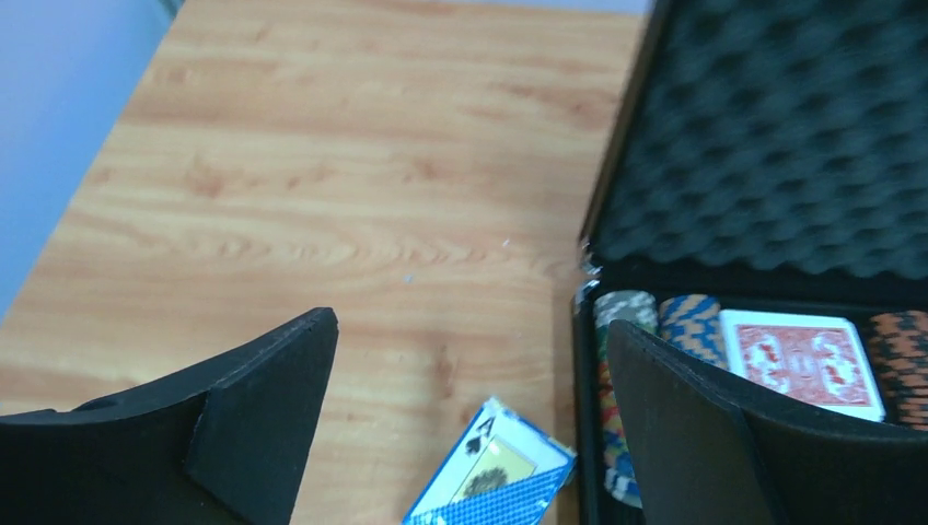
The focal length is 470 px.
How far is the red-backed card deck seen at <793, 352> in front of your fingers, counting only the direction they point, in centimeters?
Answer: 7.8
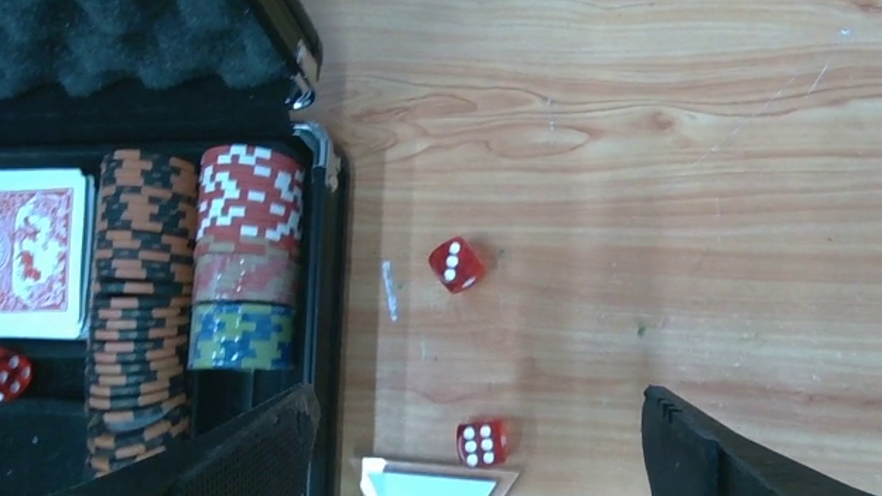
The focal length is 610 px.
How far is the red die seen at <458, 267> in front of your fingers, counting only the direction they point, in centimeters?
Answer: 9.2
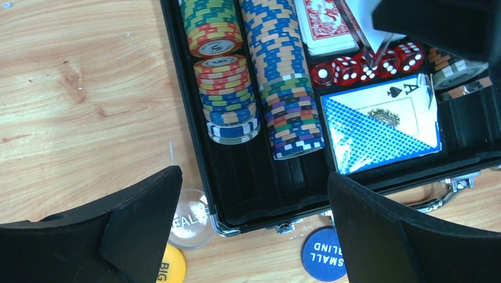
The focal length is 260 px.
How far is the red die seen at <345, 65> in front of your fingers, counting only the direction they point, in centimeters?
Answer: 9.2
